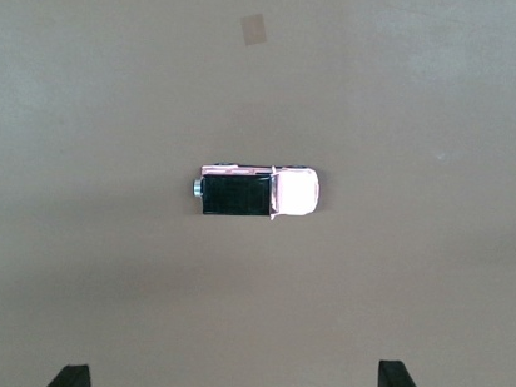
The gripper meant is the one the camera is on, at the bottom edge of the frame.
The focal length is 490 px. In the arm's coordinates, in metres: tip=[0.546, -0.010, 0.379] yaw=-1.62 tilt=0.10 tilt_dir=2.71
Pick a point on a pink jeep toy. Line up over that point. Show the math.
Pink jeep toy: at (258, 192)
Going straight down, the gripper lands at: (270, 190)
Error right in the picture ≈ -0.013 m
Error up in the picture ≈ -0.002 m
Picture right, in the arm's axes = (cos(yaw), sin(yaw)) = (cos(-1.62), sin(-1.62)) = (-0.049, -0.999)
Picture up, in the arm's axes = (-sin(yaw), cos(yaw)) = (0.999, -0.049)
Move = error right × picture right + error up × picture up = -0.013 × (-0.049, -0.999) + (-0.002) × (0.999, -0.049) = (-0.001, 0.013) m
Goal = tip + move = (0.546, -0.010) + (-0.001, 0.013) = (0.545, 0.003) m
Length of the move = √((-0.001)² + 0.013²) = 0.013 m
Lined up before moving (within 0.02 m)? 0.013 < 0.02, so yes
